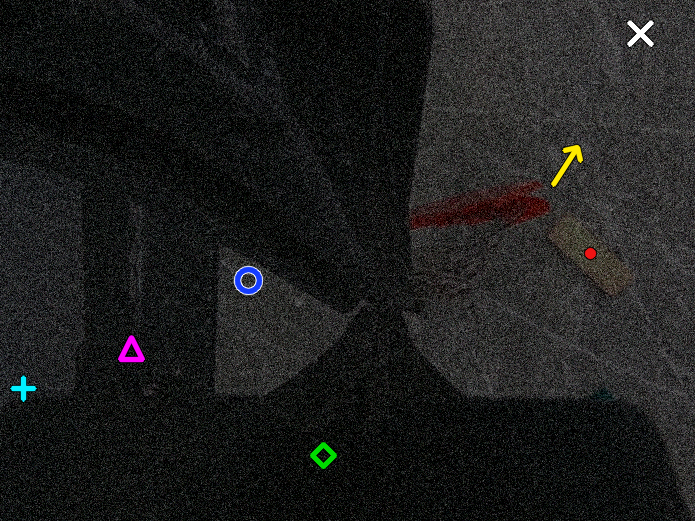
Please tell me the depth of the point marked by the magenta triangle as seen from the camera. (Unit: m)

Roughly 0.444 metres from the viewpoint.

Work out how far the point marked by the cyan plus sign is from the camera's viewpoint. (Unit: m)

Roughly 0.471 metres from the viewpoint.

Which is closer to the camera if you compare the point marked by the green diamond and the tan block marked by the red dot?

It looks like the point marked by the green diamond is nearer.

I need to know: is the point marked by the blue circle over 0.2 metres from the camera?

Yes.

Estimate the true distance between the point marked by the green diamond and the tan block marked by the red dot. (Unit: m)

About 0.367 metres apart.

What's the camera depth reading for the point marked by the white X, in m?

Looks like 0.337 metres.

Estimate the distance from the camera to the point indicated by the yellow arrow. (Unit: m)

0.358 metres from the camera.

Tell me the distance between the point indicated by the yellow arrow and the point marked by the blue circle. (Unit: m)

Somewhere around 0.296 metres.

